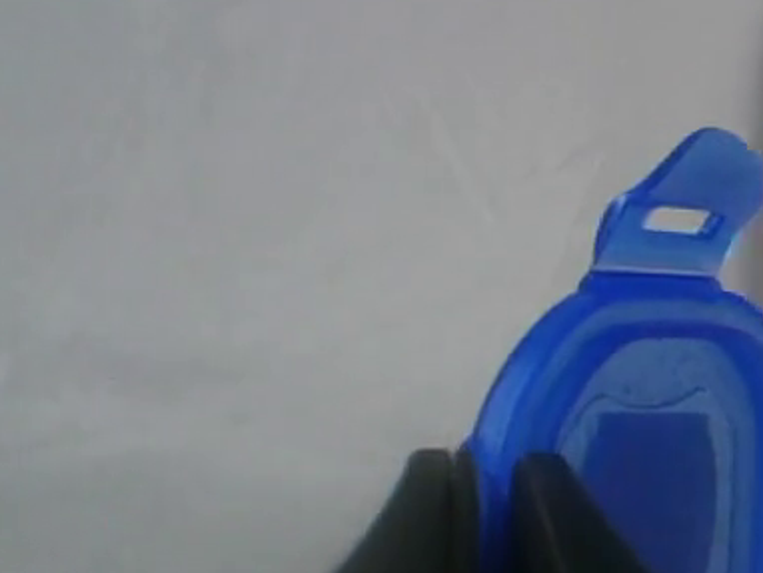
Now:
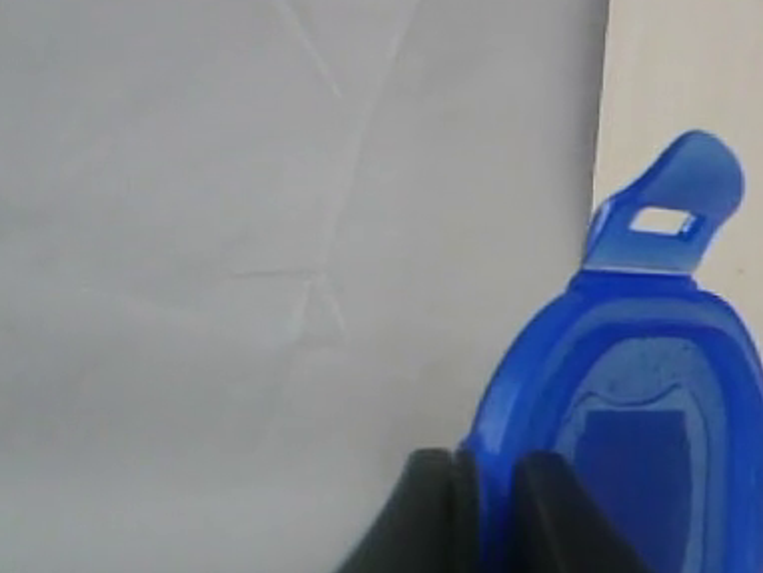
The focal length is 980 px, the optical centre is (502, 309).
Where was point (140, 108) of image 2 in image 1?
[357, 250]
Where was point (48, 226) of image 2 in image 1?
[261, 360]
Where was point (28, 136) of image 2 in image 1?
[251, 270]
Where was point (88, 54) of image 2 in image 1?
[313, 196]
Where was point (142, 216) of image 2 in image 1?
[350, 356]
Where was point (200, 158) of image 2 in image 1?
[408, 302]
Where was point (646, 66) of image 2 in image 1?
out of view
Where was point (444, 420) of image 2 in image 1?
out of view
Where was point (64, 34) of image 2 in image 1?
[293, 176]
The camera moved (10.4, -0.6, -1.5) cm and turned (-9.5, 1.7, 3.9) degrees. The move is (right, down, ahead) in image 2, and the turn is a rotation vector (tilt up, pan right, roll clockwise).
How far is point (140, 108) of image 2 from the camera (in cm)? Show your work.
Same point in image 1: (357, 250)
Lens distortion: small
With the camera's turn undone = (357, 250) rotated by (9.5, -1.7, -3.9) degrees = (314, 95)
Shift in x = 314 - 140 = 174 px
Pixels from centre = 314 - 502 = -188 px
Depth = (focal length * move right - pixels from centre * move ahead) / shift = (980 * 10.4 - (-188) * (-1.5)) / 174 = (10192 - 282) / 174 = 9910 / 174 = 57.0 cm
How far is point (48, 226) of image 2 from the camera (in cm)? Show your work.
Same point in image 1: (261, 360)
Lens distortion: small
With the camera's turn undone = (261, 360) rotated by (9.5, -1.7, -3.9) degrees = (227, 214)
Shift in x = 227 - 48 = 179 px
Pixels from centre = 227 - 502 = -275 px
Depth = (focal length * move right - pixels from centre * move ahead) / shift = (980 * 10.4 - (-275) * (-1.5)) / 179 = (10192 - 412.5) / 179 = 9779.5 / 179 = 54.6 cm
